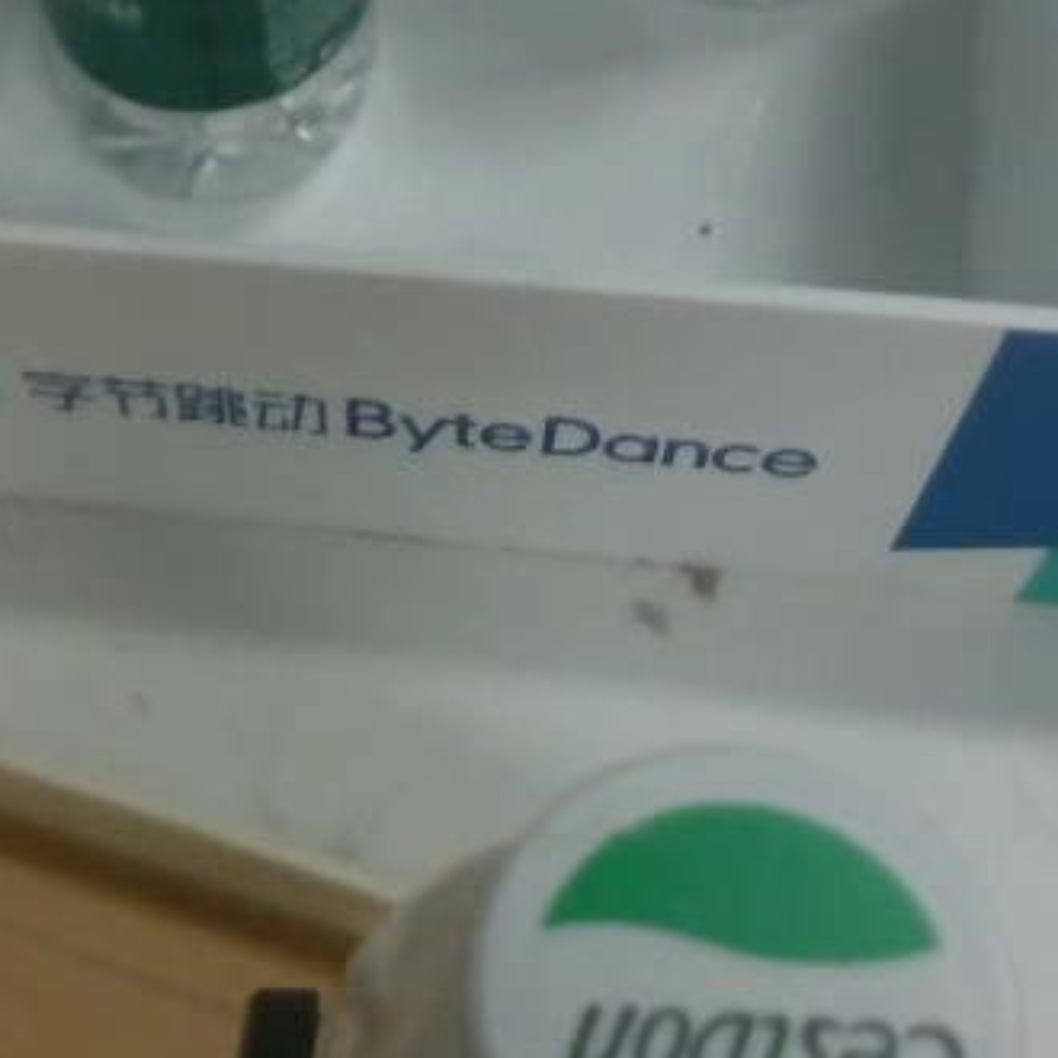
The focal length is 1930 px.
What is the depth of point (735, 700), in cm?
33.5
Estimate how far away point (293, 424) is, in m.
0.321
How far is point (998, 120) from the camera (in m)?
0.348
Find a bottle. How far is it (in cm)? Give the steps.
Location: (213, 75)
Edges: (59, 83), (363, 83)
Span in the image = 363 − 59 = 304 px
Actual span ≈ 5.7 cm
Distance = focal length × actual span ÷ span in the image = 1930 × 5.7 ÷ 304 = 36.2 cm
